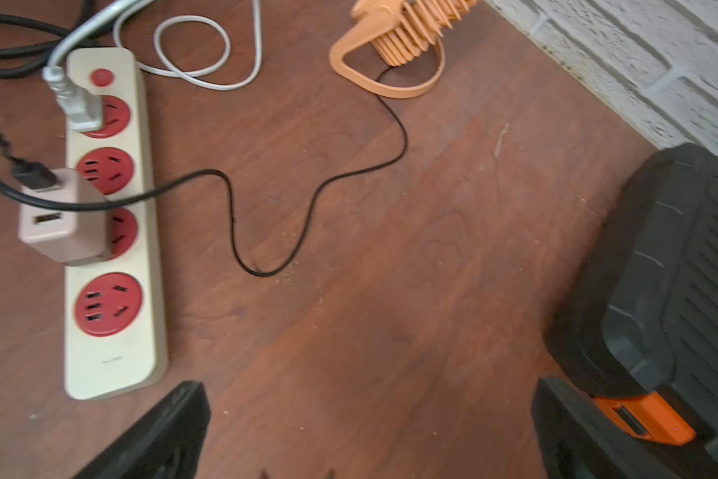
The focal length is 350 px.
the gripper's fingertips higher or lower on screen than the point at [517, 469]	higher
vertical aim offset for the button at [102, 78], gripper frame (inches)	up by 1.9
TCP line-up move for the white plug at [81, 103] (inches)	left by 7.9, up by 1.5
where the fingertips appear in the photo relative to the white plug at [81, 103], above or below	below
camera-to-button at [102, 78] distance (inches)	10.6
